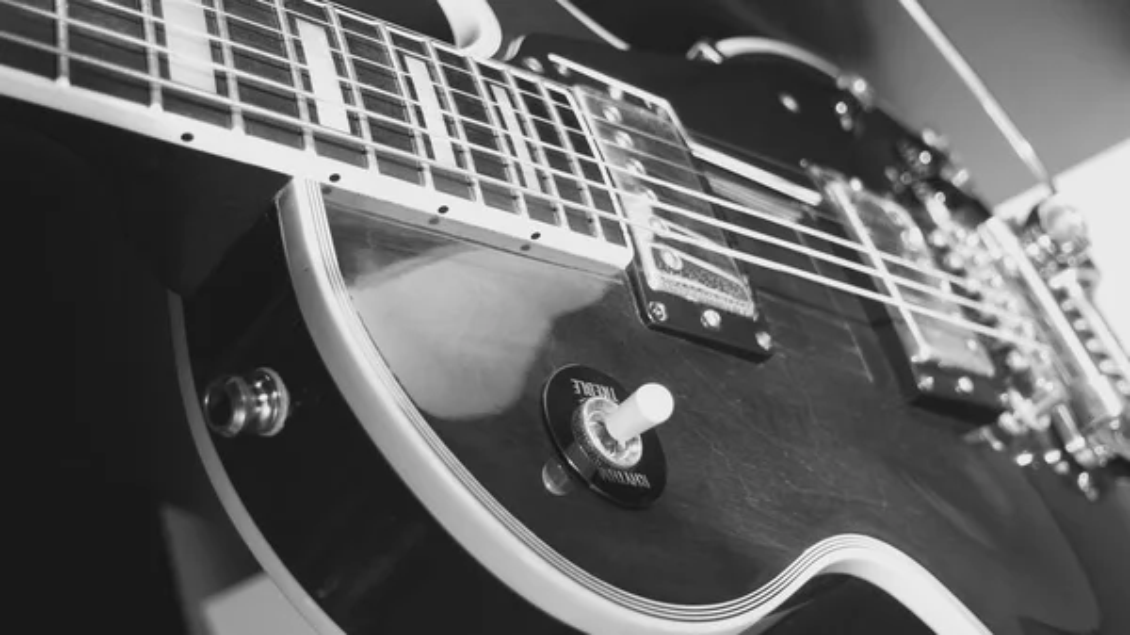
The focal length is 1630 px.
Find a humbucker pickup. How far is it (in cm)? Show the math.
Pixel: (673, 227)
Edge pixels: (611, 91), (729, 351)
Size in the image = √((729 - 611)² + (351 - 91)²) = 286 px
True size ≈ 8.0 cm
Distance = focal length × true size / size in the image = 1630 × 8.0 / 286 = 45.6 cm
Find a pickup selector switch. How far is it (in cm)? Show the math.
Pixel: (605, 436)
Edge pixels: (556, 372), (656, 498)
Size in the image = √((656 - 556)² + (498 - 372)²) = 161 px
True size ≈ 3.8 cm
Distance = focal length × true size / size in the image = 1630 × 3.8 / 161 = 38.5 cm
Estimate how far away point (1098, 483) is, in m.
0.552
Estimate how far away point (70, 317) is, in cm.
44.7
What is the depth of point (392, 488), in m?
0.363
